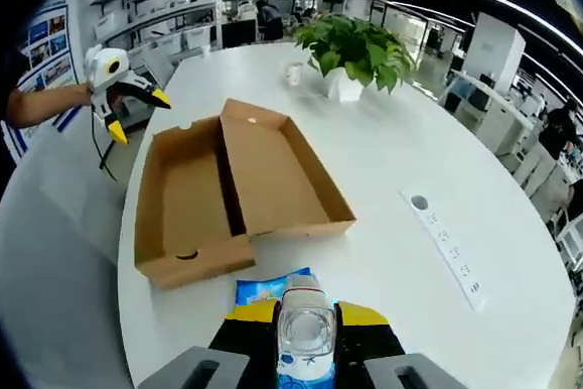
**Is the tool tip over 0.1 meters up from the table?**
Yes

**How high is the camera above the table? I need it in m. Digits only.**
0.296

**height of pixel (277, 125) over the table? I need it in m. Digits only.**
0.036

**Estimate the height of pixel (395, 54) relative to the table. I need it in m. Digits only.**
0.214

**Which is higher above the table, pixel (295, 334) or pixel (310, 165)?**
pixel (295, 334)

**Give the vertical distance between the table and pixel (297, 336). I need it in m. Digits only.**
0.186

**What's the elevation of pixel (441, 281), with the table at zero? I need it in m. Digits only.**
0.000

